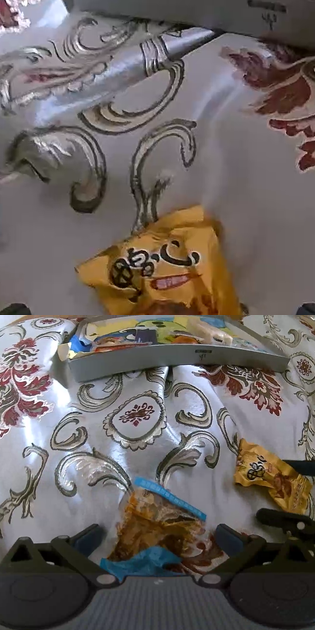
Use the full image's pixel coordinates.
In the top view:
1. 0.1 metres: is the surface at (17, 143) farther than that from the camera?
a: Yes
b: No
a: Yes
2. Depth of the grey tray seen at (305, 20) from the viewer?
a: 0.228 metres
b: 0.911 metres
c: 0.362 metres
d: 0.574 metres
a: 0.228 metres
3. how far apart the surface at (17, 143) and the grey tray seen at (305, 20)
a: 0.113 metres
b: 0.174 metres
b: 0.174 metres
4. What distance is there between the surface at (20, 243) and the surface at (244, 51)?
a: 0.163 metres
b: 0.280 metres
a: 0.163 metres
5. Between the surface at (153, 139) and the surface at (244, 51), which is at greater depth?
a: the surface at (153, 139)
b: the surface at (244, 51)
b: the surface at (244, 51)
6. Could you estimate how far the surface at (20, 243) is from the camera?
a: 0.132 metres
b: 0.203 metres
b: 0.203 metres
